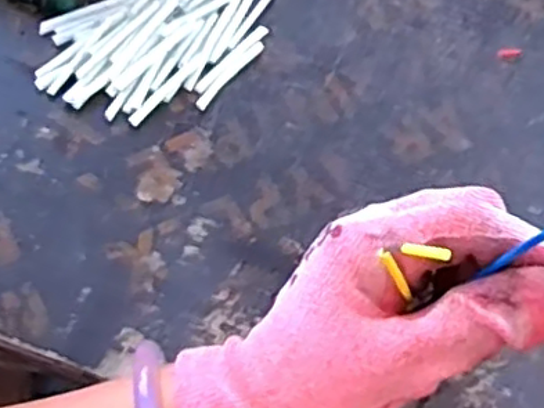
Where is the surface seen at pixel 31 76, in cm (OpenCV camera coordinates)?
(-14.9, -7.9, 46.3)

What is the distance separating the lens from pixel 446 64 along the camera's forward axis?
0.531m

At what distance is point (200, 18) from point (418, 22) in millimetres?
152

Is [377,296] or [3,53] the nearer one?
[377,296]

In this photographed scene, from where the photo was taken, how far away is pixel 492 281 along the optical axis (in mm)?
259

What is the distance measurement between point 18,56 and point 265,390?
11.39 inches

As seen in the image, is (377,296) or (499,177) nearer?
(377,296)

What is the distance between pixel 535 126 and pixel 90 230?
11.60 inches

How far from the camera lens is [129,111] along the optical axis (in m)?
0.466

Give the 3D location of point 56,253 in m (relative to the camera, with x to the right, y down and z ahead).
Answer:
(-0.123, 0.029, 0.430)

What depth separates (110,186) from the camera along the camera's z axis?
452mm

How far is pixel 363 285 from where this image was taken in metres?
0.270

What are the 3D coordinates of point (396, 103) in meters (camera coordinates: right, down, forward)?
(0.079, -0.066, 0.513)

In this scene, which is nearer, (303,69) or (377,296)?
(377,296)

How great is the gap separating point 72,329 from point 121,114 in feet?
0.439

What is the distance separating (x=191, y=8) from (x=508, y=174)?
225 millimetres

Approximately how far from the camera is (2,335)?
1.345 feet

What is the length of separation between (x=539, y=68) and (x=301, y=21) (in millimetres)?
164

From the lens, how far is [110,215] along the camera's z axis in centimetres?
44.5

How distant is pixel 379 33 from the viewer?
1.738ft

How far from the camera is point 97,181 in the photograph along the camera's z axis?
45.1 centimetres
